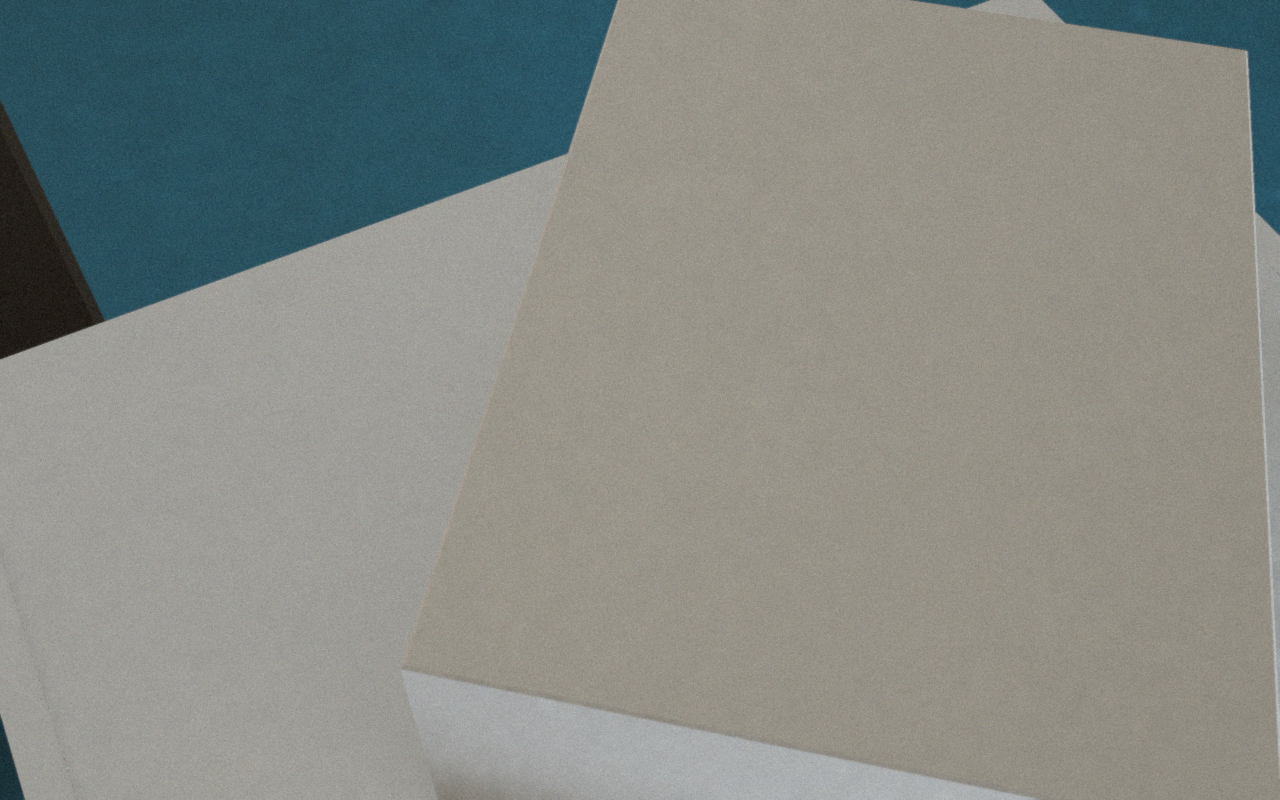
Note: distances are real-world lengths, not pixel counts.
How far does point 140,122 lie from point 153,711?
2249 millimetres

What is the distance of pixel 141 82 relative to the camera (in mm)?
2473

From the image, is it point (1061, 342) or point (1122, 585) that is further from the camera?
point (1061, 342)

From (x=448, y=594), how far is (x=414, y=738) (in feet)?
0.268

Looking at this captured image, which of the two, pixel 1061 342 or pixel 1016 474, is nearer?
pixel 1016 474

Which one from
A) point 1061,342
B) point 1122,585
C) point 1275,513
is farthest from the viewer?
point 1275,513

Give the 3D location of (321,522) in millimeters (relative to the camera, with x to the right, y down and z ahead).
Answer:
(-87, 33, 391)

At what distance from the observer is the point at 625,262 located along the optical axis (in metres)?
0.340

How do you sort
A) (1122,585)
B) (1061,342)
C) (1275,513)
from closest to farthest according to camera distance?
(1122,585), (1061,342), (1275,513)

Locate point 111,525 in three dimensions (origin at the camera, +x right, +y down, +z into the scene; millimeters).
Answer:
(-143, 34, 389)

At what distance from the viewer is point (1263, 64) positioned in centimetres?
254.9

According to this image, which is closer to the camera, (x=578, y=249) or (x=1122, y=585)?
(x=1122, y=585)

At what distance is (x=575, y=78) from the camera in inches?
98.33

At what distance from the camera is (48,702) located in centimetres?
36.0

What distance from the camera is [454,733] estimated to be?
1.001 ft

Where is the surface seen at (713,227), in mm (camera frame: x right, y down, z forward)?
(18, -42, 347)

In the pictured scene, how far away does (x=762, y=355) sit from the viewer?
0.326m

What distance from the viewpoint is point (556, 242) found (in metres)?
0.344

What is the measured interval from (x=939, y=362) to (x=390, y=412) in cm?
16.4

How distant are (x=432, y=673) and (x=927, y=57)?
0.212 m

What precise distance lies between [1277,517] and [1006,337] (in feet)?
0.404

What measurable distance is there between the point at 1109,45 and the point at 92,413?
30.0 cm

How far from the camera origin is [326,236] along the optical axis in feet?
7.494
